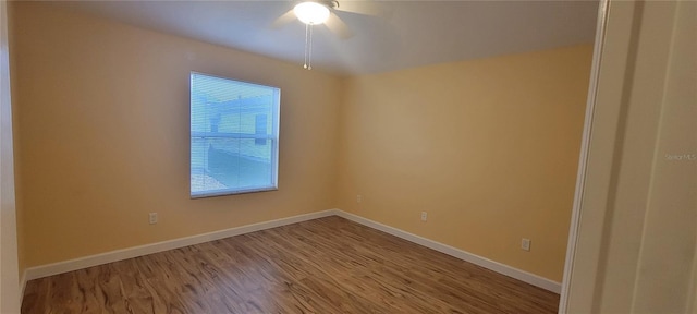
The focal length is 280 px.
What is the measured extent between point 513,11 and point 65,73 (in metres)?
3.50

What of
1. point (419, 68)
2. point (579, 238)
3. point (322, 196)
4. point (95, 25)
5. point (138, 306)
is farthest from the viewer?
point (322, 196)

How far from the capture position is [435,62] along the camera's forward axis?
3.23 meters

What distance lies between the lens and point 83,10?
2.28m

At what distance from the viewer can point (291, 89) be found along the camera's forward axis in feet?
12.5

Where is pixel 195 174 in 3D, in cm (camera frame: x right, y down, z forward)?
(-170, 20, 315)

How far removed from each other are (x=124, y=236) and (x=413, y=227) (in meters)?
3.10

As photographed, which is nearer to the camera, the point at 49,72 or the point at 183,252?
the point at 49,72

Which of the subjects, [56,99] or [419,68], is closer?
[56,99]

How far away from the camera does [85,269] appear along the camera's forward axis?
2.49m

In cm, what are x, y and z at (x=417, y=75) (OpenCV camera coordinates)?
(85, -100, 348)

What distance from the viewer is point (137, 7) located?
7.26 feet

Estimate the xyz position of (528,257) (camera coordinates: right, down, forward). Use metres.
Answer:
(1.72, 0.96, 2.71)

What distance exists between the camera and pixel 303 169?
411 cm

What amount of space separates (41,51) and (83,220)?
142 cm

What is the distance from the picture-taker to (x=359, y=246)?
3320 mm

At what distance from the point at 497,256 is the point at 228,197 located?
307 centimetres

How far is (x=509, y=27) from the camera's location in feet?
7.24

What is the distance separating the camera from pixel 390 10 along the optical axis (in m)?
2.09

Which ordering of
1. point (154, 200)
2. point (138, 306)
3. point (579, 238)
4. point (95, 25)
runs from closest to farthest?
1. point (579, 238)
2. point (138, 306)
3. point (95, 25)
4. point (154, 200)

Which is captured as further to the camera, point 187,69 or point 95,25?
point 187,69

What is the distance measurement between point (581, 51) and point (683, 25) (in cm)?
258

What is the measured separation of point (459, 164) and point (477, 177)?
0.78ft
